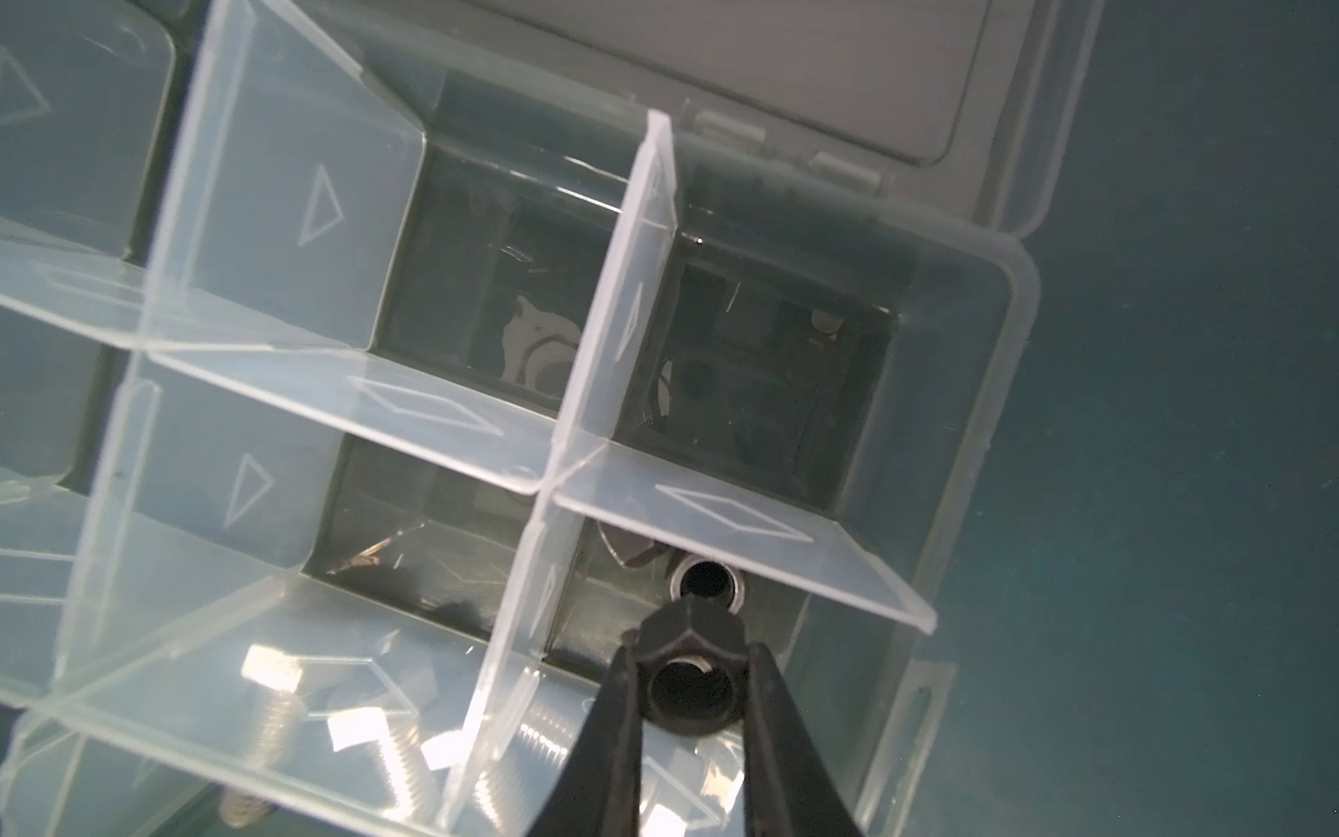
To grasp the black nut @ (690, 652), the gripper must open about 0.020 metres.
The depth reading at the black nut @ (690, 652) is 0.085 metres.
